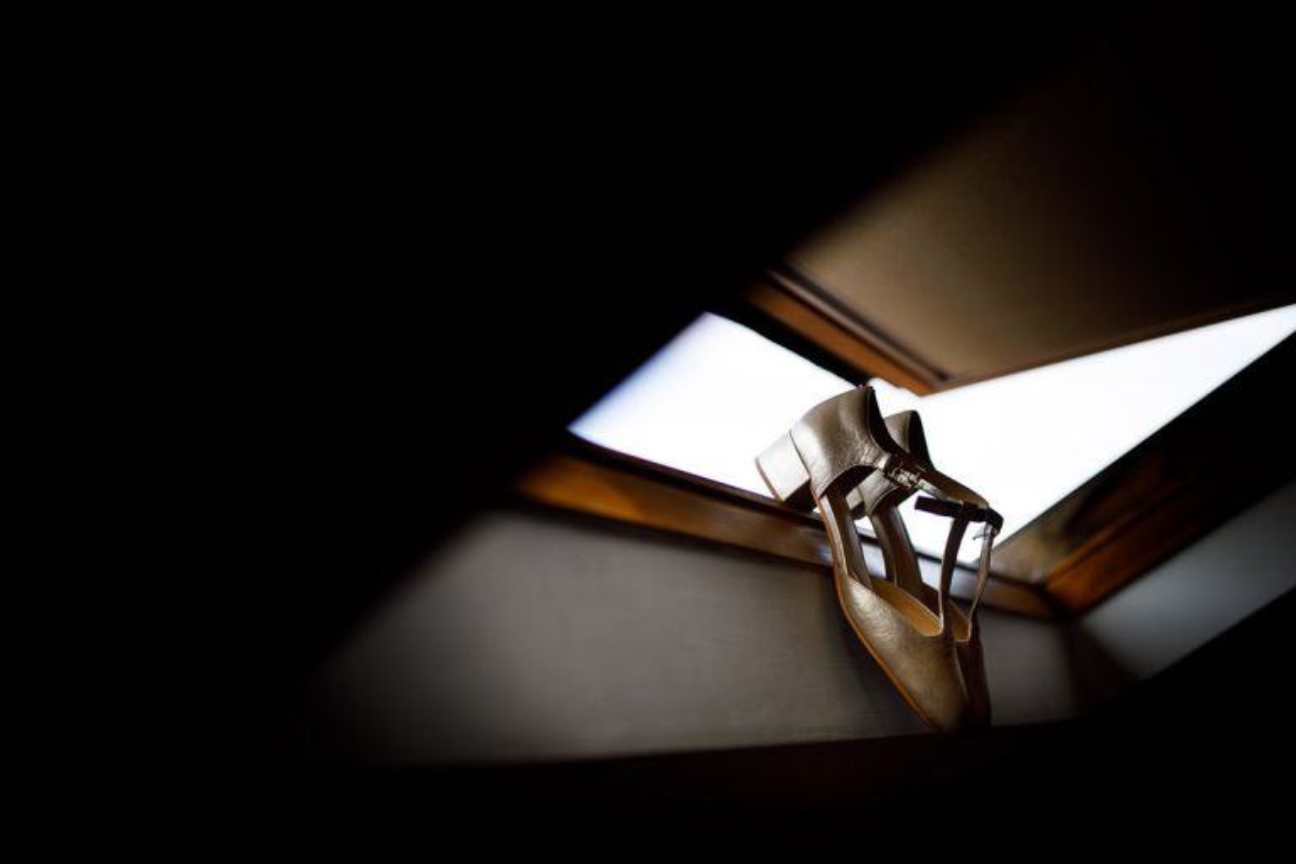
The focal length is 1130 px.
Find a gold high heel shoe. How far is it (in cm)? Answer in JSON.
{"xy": [861, 596], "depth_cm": 77.4}
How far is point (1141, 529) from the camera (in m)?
1.166
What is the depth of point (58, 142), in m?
0.419
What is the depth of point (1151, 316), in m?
0.923
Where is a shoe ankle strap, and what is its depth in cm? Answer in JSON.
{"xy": [957, 540], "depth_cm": 80.7}
